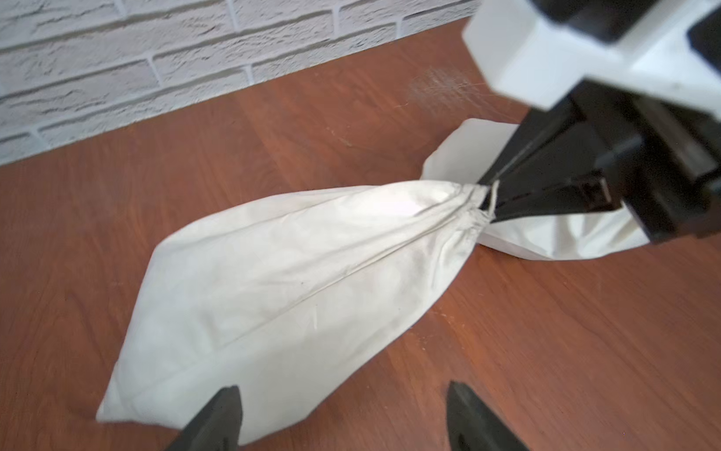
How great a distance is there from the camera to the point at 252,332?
7.86 inches

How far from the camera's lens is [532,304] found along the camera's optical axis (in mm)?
293

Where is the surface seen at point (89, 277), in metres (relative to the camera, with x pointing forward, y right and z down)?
(0.295, -0.287, 0.052)

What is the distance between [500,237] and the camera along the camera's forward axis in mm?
287

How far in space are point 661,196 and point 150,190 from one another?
459 millimetres

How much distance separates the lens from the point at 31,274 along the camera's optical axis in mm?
295

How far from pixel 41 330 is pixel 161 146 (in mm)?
243

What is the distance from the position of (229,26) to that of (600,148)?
494 mm

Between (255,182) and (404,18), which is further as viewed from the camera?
(404,18)

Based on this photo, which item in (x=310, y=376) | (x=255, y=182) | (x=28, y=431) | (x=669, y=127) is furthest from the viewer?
(x=255, y=182)

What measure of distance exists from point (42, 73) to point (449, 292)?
561mm

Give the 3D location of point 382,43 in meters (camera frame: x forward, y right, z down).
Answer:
(0.588, 0.041, -0.336)

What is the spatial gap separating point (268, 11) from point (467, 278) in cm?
46.4

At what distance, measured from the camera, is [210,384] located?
0.191 m

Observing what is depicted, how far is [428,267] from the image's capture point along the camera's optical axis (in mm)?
193

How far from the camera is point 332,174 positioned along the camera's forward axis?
0.380 meters

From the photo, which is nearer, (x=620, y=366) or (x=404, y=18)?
(x=620, y=366)

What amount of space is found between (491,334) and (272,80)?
1.559 feet

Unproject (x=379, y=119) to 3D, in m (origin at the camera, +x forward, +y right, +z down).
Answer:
(0.443, 0.027, -0.147)

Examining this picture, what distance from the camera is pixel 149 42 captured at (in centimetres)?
40.0

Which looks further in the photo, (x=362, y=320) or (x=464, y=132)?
(x=464, y=132)

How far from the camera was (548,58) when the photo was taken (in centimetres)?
8.5

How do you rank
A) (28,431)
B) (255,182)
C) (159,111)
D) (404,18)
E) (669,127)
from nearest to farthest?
1. (669,127)
2. (28,431)
3. (255,182)
4. (159,111)
5. (404,18)
